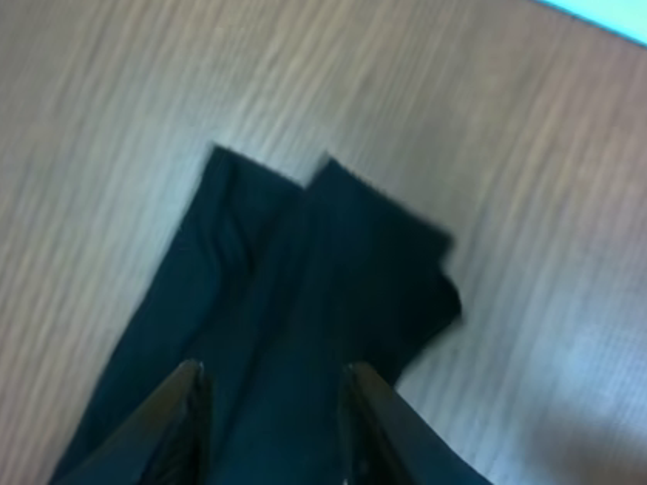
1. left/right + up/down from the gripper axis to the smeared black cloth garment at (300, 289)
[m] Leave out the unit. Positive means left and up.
[-0.016, -0.113]
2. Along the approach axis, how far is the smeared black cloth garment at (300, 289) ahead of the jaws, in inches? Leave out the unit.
7.9
